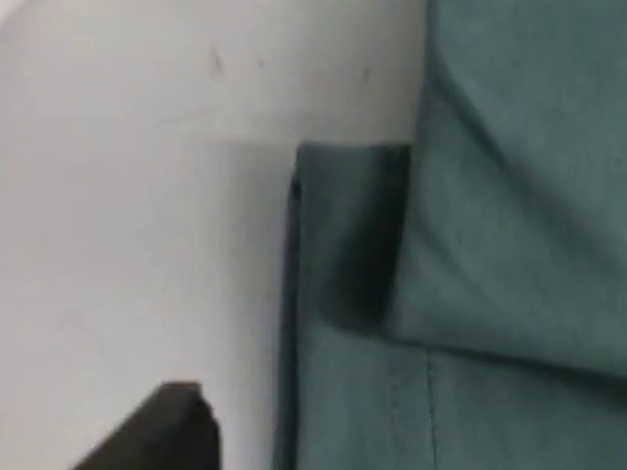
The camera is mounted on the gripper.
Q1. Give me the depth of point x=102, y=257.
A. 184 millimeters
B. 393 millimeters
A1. A.

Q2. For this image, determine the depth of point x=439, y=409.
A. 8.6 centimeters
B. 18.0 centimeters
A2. B.

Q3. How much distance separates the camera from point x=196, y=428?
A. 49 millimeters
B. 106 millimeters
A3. B.

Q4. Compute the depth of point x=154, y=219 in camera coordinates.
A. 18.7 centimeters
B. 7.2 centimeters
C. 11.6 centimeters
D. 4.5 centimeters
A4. A.

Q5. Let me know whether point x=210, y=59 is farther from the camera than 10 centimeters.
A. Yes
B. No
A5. A.

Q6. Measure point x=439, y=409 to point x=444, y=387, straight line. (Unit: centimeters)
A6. 0.3 centimeters

